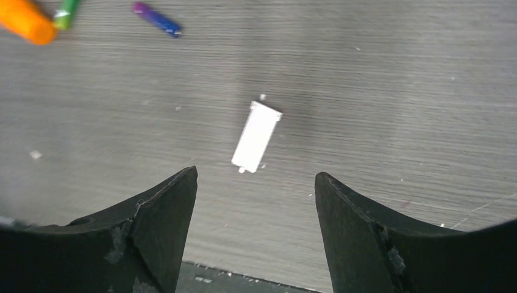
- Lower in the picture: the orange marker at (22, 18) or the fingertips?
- The fingertips are lower in the picture.
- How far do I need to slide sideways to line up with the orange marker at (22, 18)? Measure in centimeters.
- 20.1 cm to the left.
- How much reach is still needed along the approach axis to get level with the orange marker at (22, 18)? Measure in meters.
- Looks like 0.146 m.
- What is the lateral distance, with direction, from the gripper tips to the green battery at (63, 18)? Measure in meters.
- Something like 0.173 m to the left.
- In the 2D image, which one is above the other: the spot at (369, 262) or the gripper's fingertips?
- The gripper's fingertips appear above the spot at (369, 262) in the 2D image.
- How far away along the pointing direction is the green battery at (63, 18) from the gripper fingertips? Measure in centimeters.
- Still 15.5 cm.
